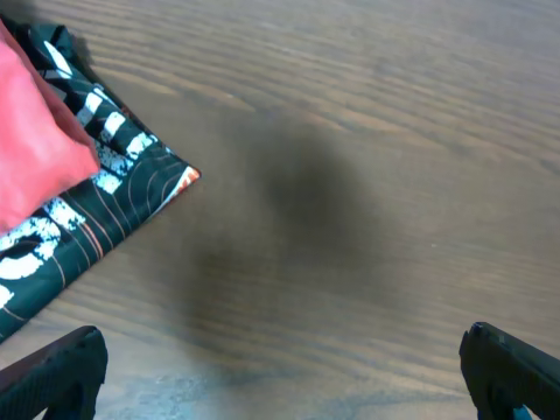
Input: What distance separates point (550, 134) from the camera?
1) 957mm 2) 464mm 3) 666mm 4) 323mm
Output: 4
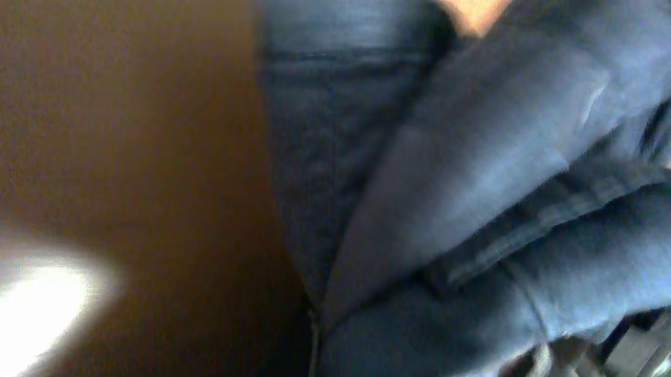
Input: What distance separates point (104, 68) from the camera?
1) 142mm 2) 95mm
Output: 2
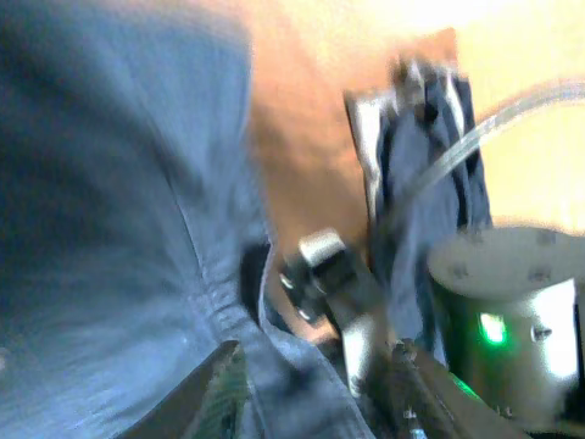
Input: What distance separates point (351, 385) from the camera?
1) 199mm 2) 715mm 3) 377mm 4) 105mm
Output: 1
